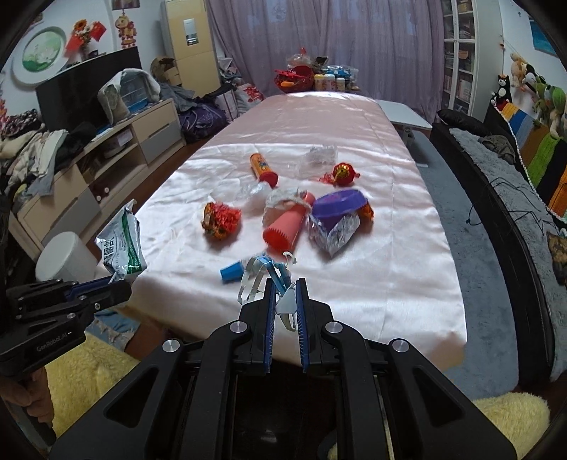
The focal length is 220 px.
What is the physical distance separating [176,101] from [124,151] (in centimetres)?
72.7

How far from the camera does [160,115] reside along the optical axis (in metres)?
1.336

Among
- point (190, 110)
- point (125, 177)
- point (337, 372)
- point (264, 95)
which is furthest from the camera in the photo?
point (264, 95)

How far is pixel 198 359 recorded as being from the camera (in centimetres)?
6.7

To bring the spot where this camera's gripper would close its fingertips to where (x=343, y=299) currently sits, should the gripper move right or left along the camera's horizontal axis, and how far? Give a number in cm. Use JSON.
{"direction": "right", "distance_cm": 5.9}

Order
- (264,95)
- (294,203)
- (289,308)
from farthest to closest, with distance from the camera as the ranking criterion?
1. (264,95)
2. (294,203)
3. (289,308)

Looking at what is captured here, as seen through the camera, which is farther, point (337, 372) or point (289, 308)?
point (289, 308)

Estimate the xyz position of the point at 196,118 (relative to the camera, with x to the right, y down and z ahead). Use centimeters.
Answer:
(-76.6, -102.0, 163.2)

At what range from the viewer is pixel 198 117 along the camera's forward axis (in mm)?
1642

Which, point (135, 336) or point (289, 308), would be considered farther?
point (135, 336)

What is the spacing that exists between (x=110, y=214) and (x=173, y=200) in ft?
3.954

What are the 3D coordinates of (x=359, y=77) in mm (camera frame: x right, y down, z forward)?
(793, -1608, 1728)

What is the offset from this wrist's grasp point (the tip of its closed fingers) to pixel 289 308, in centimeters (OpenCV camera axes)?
(0.3, 0.5, -1.4)

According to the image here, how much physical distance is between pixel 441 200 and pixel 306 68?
982mm

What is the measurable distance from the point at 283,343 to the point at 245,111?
7.925 ft

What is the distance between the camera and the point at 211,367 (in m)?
0.058

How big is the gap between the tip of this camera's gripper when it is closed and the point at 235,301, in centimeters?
10.7

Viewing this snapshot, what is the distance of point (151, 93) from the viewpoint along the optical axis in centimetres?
125.5

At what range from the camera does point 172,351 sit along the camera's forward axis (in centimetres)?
6.2

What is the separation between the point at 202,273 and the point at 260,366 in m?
0.203

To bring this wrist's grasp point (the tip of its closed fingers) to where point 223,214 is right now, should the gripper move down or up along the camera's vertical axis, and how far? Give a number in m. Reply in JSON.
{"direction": "up", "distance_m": 0.059}

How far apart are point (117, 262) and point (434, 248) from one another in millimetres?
355

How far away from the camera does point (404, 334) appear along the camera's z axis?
168 mm

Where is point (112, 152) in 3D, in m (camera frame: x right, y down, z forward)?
(-1.185, -0.564, 1.103)

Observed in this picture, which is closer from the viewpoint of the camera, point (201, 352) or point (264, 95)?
point (201, 352)

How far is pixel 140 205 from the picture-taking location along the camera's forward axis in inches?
45.06

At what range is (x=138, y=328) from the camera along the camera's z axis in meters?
0.582
